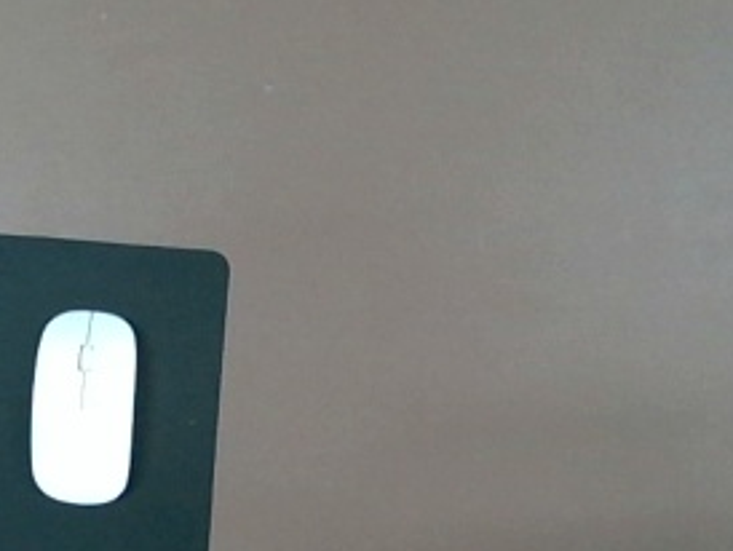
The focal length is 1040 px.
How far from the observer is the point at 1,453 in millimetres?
593

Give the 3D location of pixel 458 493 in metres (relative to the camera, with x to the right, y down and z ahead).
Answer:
(0.055, 0.132, 0.620)

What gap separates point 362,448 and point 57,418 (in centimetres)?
18.0

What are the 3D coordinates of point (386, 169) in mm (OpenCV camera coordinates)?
(11, -60, 624)

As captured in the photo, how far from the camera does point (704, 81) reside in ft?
2.119

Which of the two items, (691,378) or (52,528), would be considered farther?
(691,378)

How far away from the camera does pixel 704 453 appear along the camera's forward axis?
0.637 meters

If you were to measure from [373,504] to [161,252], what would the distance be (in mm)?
195

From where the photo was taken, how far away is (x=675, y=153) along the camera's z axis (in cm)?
64.2

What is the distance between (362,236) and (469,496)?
16.8 centimetres

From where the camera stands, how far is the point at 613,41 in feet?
2.104

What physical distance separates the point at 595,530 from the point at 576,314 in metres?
0.132

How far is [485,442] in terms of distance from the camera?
62.3 cm

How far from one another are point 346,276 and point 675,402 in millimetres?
213

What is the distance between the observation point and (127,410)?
58.9 cm

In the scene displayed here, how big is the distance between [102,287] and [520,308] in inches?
9.73

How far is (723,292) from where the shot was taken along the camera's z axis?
0.642m

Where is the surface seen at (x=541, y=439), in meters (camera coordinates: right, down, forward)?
(0.105, 0.100, 0.627)

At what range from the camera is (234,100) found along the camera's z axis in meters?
0.617

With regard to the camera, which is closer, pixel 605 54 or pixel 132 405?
pixel 132 405
